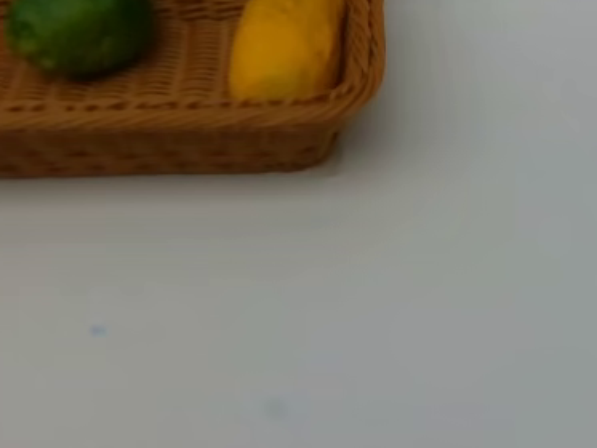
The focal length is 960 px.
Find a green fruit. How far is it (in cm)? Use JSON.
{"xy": [80, 16], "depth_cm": 54.5}
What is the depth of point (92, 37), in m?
0.55
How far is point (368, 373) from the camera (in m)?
0.44
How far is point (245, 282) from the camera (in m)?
0.48
